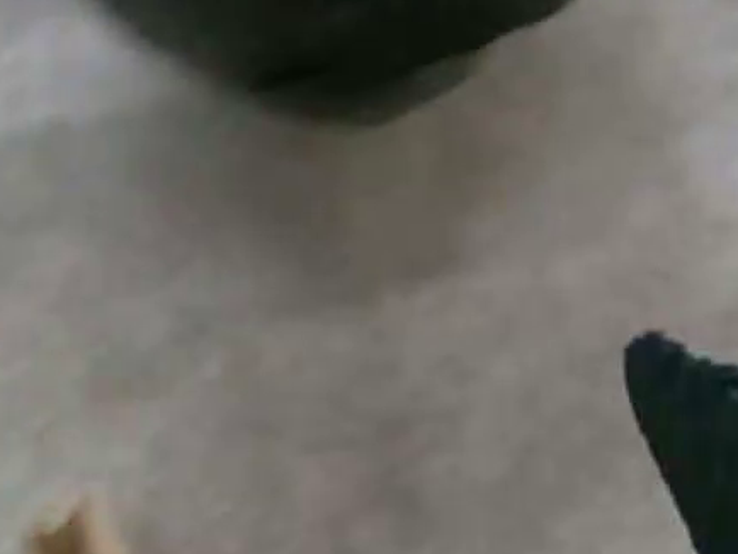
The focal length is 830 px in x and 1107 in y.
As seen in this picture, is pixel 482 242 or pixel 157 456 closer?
pixel 157 456

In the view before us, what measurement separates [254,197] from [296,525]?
12.7cm

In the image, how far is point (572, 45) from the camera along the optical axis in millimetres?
457

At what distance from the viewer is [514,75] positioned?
0.438 meters

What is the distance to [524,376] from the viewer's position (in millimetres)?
340

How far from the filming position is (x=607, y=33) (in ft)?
1.532

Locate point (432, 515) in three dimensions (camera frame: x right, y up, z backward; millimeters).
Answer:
(22, -65, -300)

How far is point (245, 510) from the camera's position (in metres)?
0.289

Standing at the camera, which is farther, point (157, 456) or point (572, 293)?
point (572, 293)

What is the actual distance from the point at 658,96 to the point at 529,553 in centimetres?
21.7

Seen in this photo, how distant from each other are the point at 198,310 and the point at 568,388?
0.149 m

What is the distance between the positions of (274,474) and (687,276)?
0.637 ft

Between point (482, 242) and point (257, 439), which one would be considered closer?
point (257, 439)

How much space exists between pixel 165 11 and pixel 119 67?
0.252m

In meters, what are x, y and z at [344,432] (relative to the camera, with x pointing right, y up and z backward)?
(-0.010, -0.045, -0.313)

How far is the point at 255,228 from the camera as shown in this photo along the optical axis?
36.3 cm

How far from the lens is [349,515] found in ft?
0.968

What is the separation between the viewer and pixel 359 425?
1.037 ft

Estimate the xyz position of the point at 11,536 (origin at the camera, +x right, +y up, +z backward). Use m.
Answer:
(-0.125, -0.068, -0.269)

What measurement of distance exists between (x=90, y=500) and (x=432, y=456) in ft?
0.415

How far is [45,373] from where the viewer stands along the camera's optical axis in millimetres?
306
